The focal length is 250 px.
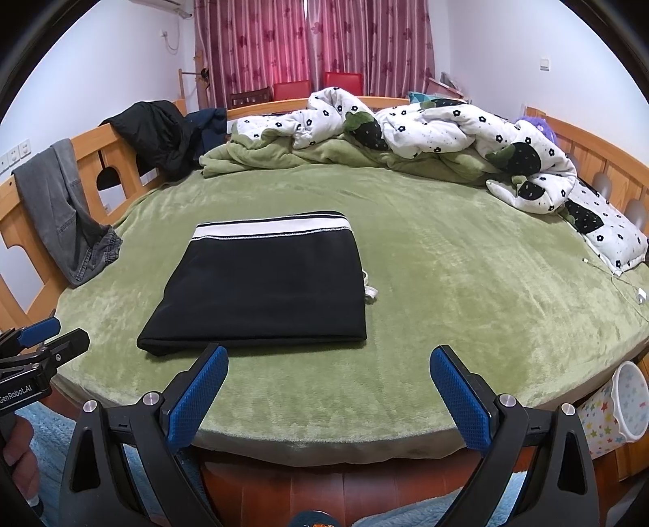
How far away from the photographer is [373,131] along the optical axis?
30.21 inches

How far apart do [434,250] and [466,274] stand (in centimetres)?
8.5

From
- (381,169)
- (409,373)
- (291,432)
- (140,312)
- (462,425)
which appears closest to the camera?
(462,425)

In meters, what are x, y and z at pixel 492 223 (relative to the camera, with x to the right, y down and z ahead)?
(0.419, -0.136, 0.536)

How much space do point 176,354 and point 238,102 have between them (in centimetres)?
254.8

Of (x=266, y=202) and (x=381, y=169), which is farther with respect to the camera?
(x=381, y=169)

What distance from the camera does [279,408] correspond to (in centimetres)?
25.2

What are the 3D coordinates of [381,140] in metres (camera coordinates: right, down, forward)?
(0.184, -0.481, 0.777)

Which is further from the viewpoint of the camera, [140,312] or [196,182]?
[196,182]

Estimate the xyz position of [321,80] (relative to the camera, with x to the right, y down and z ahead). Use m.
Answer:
(-0.075, -1.858, 1.832)

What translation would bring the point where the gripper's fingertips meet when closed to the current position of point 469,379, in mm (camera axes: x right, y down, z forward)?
(52, 3, -51)

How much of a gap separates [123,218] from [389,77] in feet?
8.207

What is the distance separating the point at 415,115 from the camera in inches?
27.94

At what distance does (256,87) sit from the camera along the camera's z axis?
185.7 cm

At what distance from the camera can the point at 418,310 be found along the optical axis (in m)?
0.348

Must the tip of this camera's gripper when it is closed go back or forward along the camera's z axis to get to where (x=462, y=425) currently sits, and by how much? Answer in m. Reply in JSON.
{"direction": "back", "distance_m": 0.058}

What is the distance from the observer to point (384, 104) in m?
0.953

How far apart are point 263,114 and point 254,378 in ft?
3.889

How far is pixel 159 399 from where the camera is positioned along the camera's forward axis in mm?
63

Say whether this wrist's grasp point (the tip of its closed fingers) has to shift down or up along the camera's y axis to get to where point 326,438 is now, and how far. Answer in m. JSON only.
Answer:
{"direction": "down", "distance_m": 0.140}

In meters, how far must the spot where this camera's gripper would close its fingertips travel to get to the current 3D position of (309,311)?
0.184

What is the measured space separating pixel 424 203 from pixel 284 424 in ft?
1.986

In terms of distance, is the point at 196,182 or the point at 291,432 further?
the point at 196,182

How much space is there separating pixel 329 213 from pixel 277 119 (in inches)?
25.18

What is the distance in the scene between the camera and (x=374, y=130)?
0.766m

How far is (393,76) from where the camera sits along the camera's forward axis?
6.021ft

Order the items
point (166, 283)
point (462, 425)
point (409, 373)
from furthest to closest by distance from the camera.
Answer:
point (166, 283)
point (409, 373)
point (462, 425)
